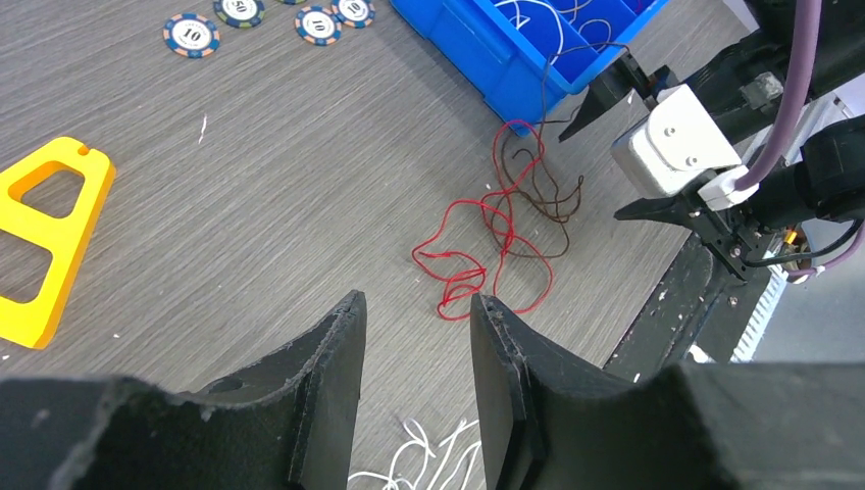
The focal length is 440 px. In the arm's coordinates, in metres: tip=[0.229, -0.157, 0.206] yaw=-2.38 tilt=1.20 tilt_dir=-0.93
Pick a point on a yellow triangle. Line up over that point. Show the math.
Yellow triangle: pixel (58, 234)
Spot straight below the gripper: (345, 347)
Offset right in the picture ~ -0.185 m
Offset up in the picture ~ 0.062 m
Picture right, in the arm's axes = (cos(yaw), sin(yaw)) = (cos(-2.38), sin(-2.38)) = (-0.724, -0.690)
Picture up, in the arm's axes = (-sin(yaw), cos(yaw)) = (0.690, -0.724)
Move = offset right * picture right + offset up * picture up = -0.185 * (-0.724, -0.690) + 0.062 * (0.690, -0.724) = (0.177, 0.083) m
New position = tip + move = (0.229, -0.157) + (0.177, 0.083) = (0.406, -0.074) m
Distance to move = sqrt(0.177**2 + 0.083**2) = 0.195 m
Lined up already (within 0.02 m)? 0.195 >= 0.02, so no
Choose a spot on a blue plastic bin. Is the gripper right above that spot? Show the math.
Blue plastic bin: pixel (500, 41)
Spot straight below the gripper: (345, 347)
Offset right in the picture ~ 0.104 m
Offset up in the picture ~ 0.246 m
Picture right, in the arm's axes = (cos(yaw), sin(yaw)) = (cos(-2.38), sin(-2.38)) = (-0.724, -0.690)
Picture up, in the arm's axes = (-sin(yaw), cos(yaw)) = (0.690, -0.724)
Move = offset right * picture right + offset up * picture up = 0.104 * (-0.724, -0.690) + 0.246 * (0.690, -0.724) = (0.094, -0.250) m
New position = tip + move = (0.229, -0.157) + (0.094, -0.250) = (0.323, -0.407) m
Distance to move = sqrt(0.094**2 + (-0.250)**2) = 0.267 m
Lined up (within 0.02 m)? 0.267 >= 0.02, so no
